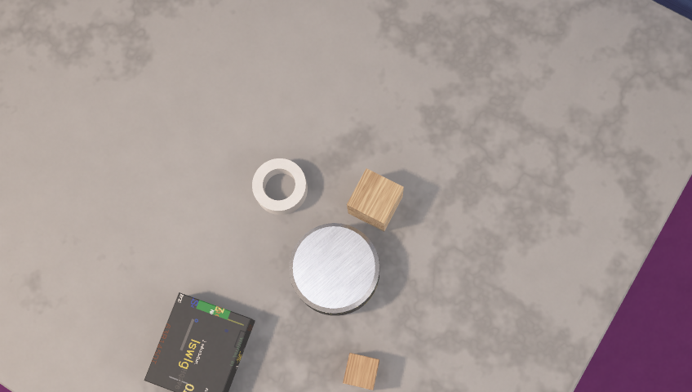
How far off is the box at 199,347 from whoever took this picture? Reply in plain English.
I'd say 780 millimeters.
Is pixel 215,83 more than 2000 millimeters from where the picture was taken?
Nope.
Quick one: depth of the cube at 374,199? Reply in plain English.
Its depth is about 794 millimeters.
Give me the direct distance from the can at 334,269 to the cube at 374,199. Reply in plain English.
Around 75 millimeters, point to point.
What's the depth to the can at 334,269? Reply in plain English.
Estimated at 785 millimeters.
If I'm looking through this camera, how far away is pixel 361,253? Reply in plain English.
Its depth is about 788 millimeters.
